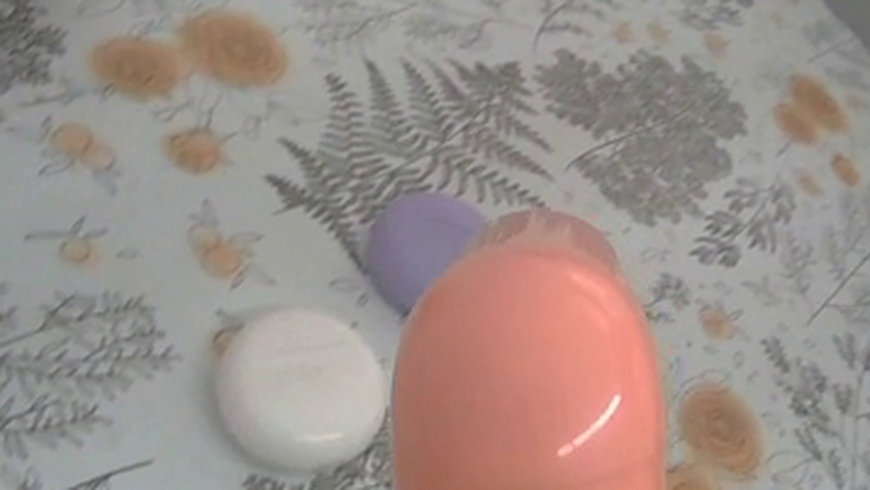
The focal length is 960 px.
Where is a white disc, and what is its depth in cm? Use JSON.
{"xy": [300, 388], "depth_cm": 26.8}
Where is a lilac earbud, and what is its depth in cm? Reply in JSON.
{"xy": [410, 242], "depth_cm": 32.5}
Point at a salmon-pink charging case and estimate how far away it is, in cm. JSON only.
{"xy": [527, 469], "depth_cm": 6.6}
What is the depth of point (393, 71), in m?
0.406
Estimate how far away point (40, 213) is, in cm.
28.4
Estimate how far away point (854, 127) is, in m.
0.595
